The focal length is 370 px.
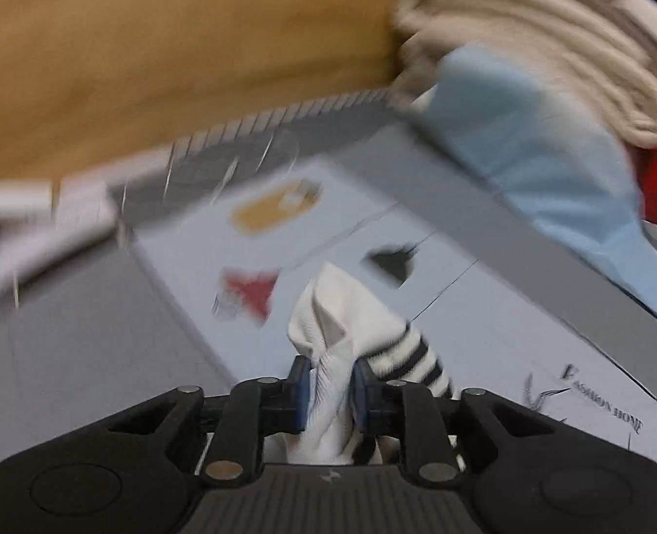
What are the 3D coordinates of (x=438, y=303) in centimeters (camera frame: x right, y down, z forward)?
(11.4, 3.8, 36.5)

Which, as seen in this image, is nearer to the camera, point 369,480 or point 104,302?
point 369,480

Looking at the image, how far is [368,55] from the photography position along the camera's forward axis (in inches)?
28.08

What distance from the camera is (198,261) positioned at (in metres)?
0.373

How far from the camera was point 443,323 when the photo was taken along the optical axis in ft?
1.142

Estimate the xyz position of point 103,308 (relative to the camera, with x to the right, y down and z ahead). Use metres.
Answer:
(-0.228, 0.040, 0.316)

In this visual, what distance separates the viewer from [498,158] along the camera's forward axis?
0.535m

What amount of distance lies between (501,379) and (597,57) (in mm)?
572

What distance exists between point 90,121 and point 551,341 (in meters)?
0.635

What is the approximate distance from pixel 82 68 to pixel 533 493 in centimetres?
54.0

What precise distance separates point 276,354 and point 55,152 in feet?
1.317

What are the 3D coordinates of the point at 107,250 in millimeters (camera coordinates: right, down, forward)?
(-257, -21, 368)

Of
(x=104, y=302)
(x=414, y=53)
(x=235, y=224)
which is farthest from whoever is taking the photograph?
(x=414, y=53)

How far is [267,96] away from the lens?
621mm

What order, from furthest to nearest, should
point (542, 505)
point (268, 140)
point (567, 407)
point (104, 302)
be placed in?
point (268, 140) > point (104, 302) > point (567, 407) > point (542, 505)

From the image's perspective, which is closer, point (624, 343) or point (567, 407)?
point (567, 407)

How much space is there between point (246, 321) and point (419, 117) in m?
0.513

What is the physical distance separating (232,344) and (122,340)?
0.108 metres

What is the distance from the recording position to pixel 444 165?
57.5 cm

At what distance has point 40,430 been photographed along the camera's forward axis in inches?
8.61

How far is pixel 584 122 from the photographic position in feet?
1.388

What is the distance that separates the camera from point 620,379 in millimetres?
304

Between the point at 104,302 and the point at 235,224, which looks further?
the point at 235,224
